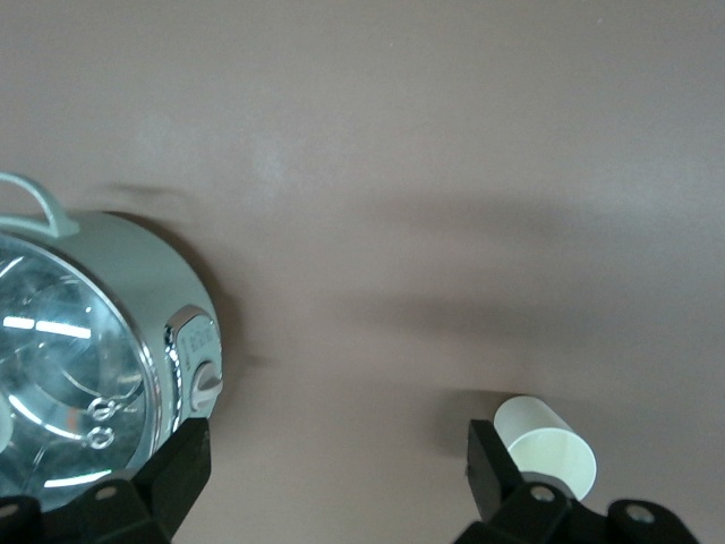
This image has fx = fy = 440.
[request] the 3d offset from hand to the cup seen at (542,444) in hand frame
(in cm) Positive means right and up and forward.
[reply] [+15.4, -9.2, +18.6]
